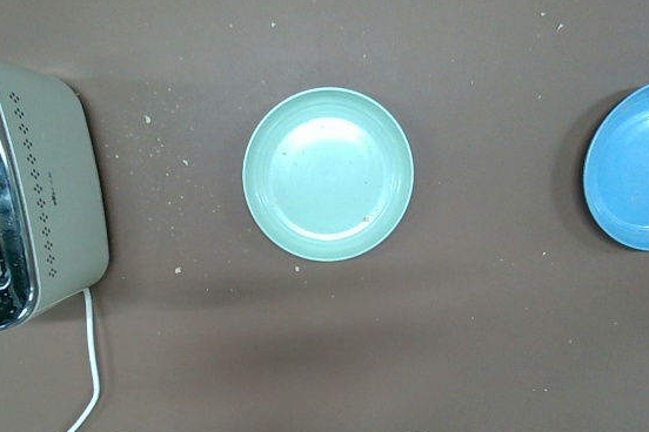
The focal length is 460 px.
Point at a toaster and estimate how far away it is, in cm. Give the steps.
Position in the image: (19, 120)
Endpoints: (14, 65), (14, 325)
Span in the image = 325 − 65 = 260 px
True span ≈ 24.0 cm
Distance = focal length × true span ÷ span in the image = 460 × 24.0 ÷ 260 = 42.5 cm
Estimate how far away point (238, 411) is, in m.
0.63
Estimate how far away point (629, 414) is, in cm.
62.6
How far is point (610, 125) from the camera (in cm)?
52.4
